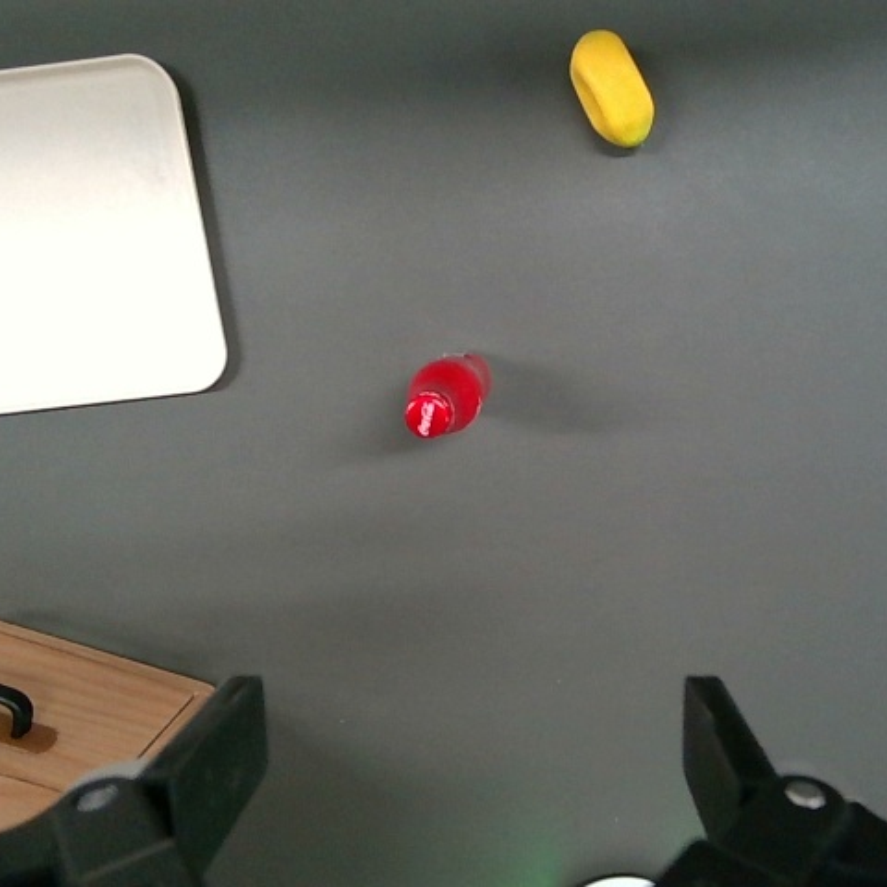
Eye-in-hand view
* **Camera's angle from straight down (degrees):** 14
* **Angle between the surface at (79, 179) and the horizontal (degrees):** 1
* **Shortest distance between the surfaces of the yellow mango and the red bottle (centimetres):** 19.1
